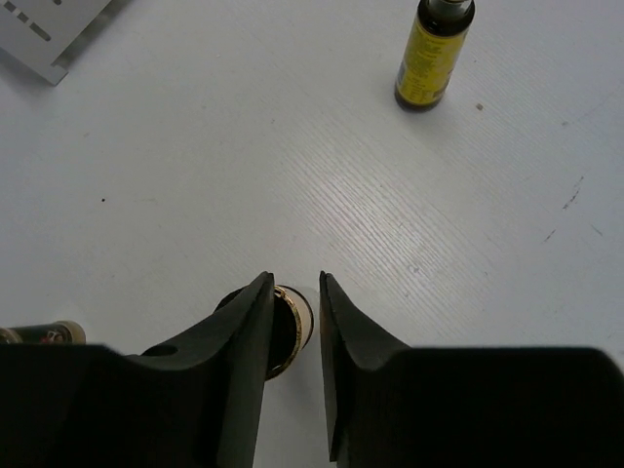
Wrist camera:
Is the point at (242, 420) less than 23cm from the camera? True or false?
True
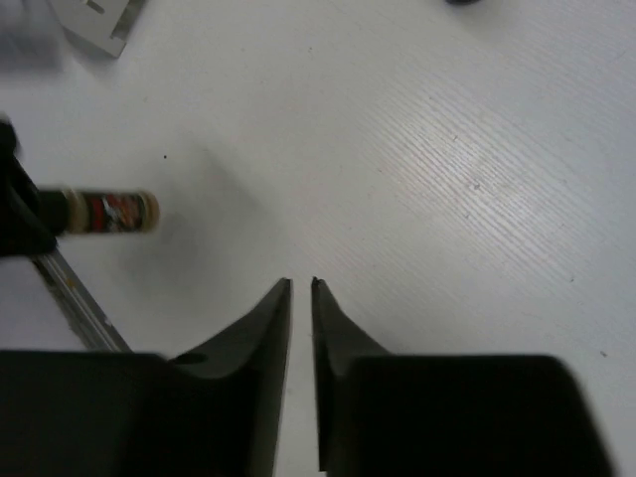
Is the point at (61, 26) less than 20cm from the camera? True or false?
False
